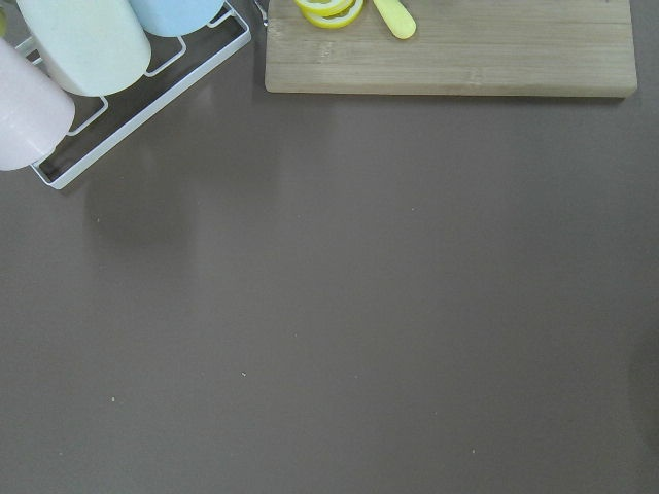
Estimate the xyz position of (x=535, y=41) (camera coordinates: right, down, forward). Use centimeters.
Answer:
(18.4, -18.7, 42.8)

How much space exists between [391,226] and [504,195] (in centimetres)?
10.3

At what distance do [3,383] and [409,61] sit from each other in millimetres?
445

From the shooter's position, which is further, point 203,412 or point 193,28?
point 203,412

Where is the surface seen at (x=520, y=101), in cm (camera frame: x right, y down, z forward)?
(17.3, -13.5, 43.5)

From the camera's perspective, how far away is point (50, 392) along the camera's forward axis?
398 mm

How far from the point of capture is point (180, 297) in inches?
16.14

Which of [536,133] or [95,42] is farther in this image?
[536,133]

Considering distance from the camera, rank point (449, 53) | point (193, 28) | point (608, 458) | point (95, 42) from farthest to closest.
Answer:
point (449, 53) → point (608, 458) → point (193, 28) → point (95, 42)

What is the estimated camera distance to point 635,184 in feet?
1.38

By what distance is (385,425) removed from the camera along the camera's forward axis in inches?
15.35

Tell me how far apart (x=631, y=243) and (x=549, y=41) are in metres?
0.19

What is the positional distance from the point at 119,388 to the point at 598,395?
39.5 cm

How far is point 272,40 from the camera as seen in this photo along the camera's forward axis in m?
0.43

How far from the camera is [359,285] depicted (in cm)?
40.9

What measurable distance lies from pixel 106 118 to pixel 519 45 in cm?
37.7

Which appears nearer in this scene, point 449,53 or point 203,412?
point 203,412

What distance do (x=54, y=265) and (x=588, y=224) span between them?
1.527 feet

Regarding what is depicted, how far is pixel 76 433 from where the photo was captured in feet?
1.29

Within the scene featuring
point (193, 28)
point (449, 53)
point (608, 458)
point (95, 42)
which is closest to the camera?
point (95, 42)

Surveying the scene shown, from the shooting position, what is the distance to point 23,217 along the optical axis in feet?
1.39

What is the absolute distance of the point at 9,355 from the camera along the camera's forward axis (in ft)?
1.32

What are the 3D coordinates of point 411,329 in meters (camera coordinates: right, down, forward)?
(0.068, 0.067, 0.402)
